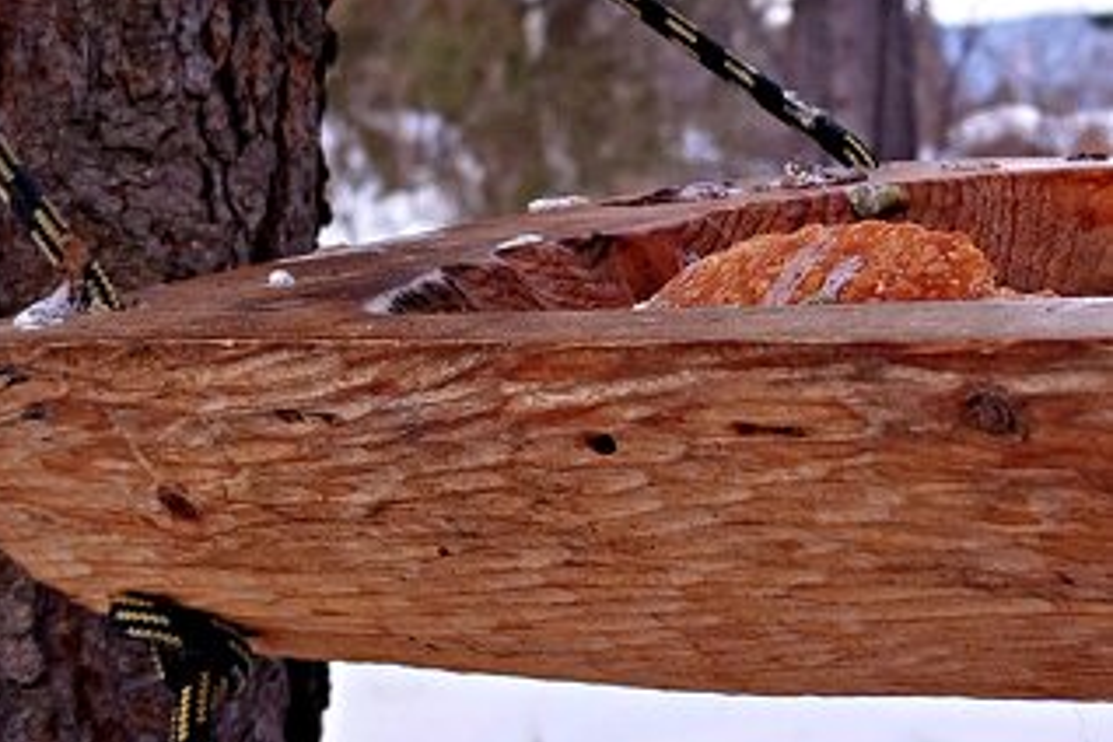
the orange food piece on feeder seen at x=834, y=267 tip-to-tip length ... 0.11 m.
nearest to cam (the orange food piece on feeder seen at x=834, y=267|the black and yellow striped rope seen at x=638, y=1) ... The orange food piece on feeder.
